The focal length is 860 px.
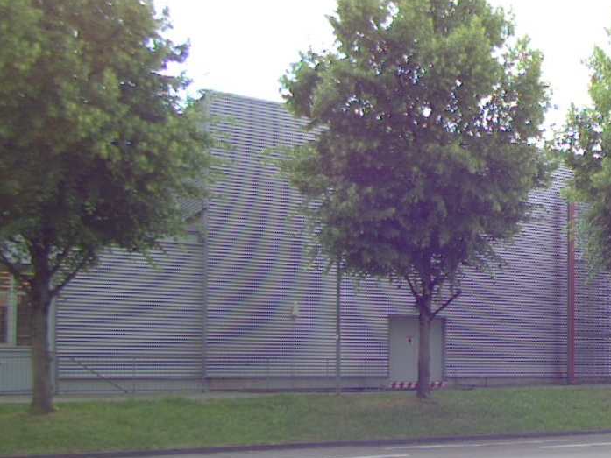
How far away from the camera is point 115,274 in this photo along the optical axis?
90.6 feet

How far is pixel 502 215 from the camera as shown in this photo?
2383 centimetres

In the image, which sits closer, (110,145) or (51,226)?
(110,145)

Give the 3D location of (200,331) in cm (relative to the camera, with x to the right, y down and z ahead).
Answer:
(-322, 314, 2835)

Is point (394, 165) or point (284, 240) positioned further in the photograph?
point (284, 240)

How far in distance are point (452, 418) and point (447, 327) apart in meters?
10.5

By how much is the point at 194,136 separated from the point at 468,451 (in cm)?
1043

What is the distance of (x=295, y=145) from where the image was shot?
24.4 meters

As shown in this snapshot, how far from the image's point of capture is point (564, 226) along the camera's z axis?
33.5 meters

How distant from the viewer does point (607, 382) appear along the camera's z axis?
27.2 metres

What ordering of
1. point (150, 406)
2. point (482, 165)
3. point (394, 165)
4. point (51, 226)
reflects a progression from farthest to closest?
point (482, 165)
point (394, 165)
point (150, 406)
point (51, 226)

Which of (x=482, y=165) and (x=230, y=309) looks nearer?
(x=482, y=165)

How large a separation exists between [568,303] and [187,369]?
14777 millimetres

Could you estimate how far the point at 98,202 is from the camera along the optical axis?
1960 cm

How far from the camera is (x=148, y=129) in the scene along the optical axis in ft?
60.2

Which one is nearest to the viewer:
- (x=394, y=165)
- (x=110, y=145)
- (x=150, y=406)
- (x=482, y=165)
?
(x=110, y=145)

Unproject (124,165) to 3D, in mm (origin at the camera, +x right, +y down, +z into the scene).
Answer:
(-3585, -1192, 19147)

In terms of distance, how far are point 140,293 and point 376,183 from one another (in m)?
9.60

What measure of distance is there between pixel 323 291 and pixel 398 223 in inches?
333

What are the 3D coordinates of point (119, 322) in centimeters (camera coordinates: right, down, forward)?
(-544, 277, 2755)

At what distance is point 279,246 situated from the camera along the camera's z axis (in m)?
29.5

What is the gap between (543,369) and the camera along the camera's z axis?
32.8 m

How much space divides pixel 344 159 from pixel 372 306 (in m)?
9.08
